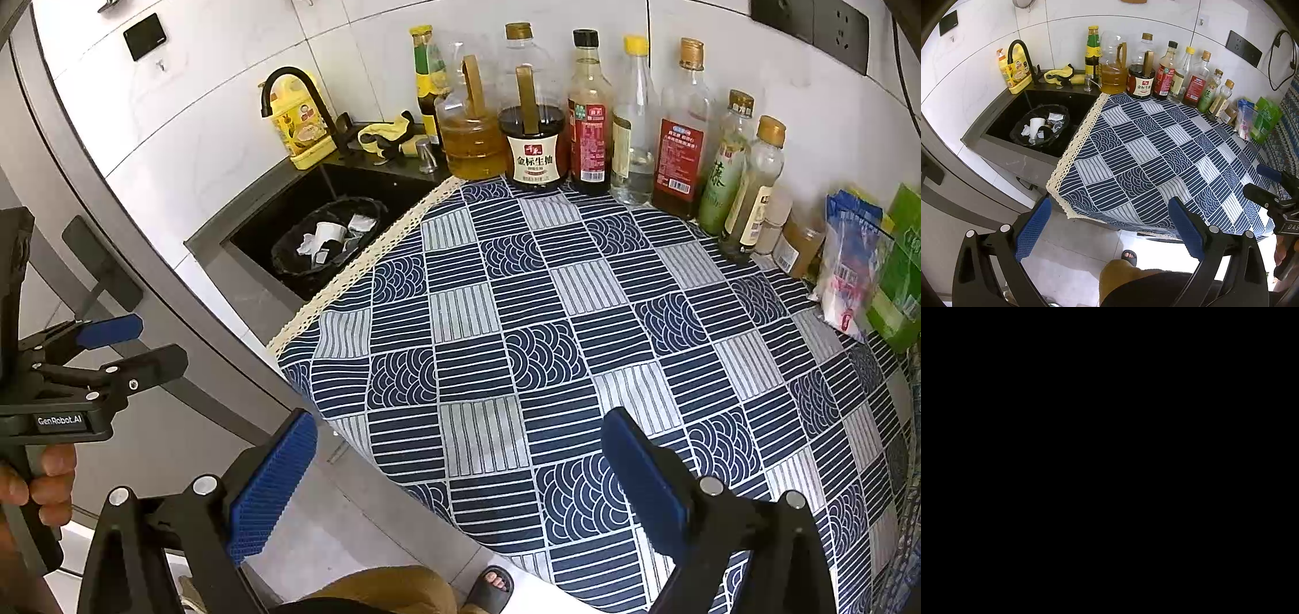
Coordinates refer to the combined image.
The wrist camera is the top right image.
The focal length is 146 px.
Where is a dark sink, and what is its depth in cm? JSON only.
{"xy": [1072, 104], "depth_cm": 58.7}
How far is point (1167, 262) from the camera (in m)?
0.896
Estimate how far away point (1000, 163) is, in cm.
35.8
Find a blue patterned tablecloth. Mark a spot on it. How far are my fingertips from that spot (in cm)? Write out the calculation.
Where the fingertips would meet: pixel (1110, 196), depth: about 13.1 cm
Blue patterned tablecloth: pixel (1157, 151), depth: about 39.2 cm
Ahead = object depth - fingertip depth = 39.2 - 13.1 = 26.1 cm
Right of the fingertips: about 13.1 cm
Down from the fingertips: about -5.2 cm
Straight-line distance = sqrt(ahead^2 + right^2 + down^2) = sqrt(26.1^2 + 13.1^2 + (-5.2)^2) = 29.7 cm
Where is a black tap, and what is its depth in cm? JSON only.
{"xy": [1020, 55], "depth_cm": 46.3}
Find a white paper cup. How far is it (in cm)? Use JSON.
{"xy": [1036, 124], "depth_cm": 53.8}
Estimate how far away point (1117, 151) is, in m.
0.388
